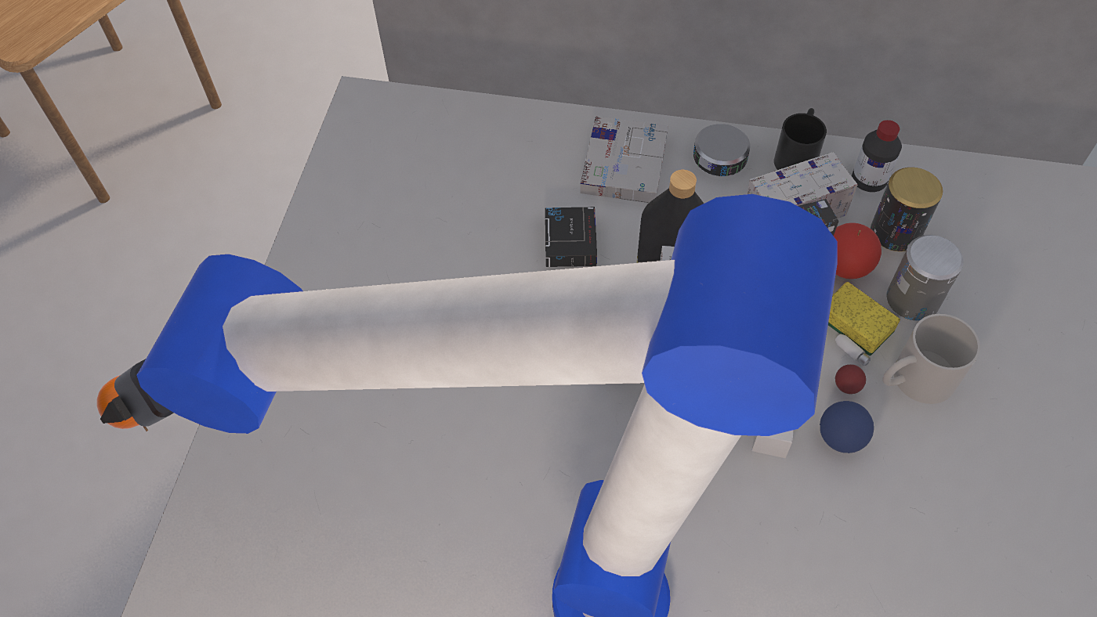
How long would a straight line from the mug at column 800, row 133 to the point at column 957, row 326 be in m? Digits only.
0.41

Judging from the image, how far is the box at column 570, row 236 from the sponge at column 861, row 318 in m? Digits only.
0.42

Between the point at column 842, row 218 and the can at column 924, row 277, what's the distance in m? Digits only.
0.21

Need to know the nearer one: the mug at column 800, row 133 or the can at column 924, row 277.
can

